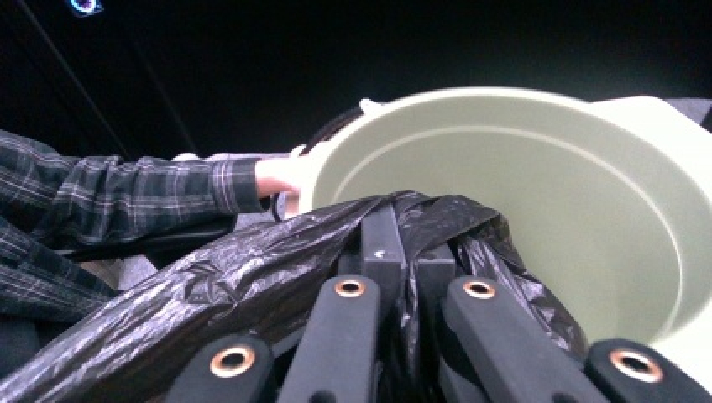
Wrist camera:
Measured in 3D, the distance from point x=214, y=148 to point x=670, y=160 is 1445 millimeters.
In camera coordinates, point x=214, y=148 has a depth of 1435 millimeters.
From the viewpoint of this photo, point x=348, y=177 is 263 millimeters away.
The 3D distance between point x=116, y=148 and point x=526, y=120 comes to 1359 millimeters.
Point x=434, y=103 appears at a camera distance of 272 millimeters.
Between point x=111, y=148 and point x=526, y=120, the one that comes first in depth is point x=526, y=120.
The direct distance between point x=434, y=103 and point x=348, y=177 works out to 85 millimeters.
The estimated depth of point x=670, y=160 from the camera is 204 millimeters.
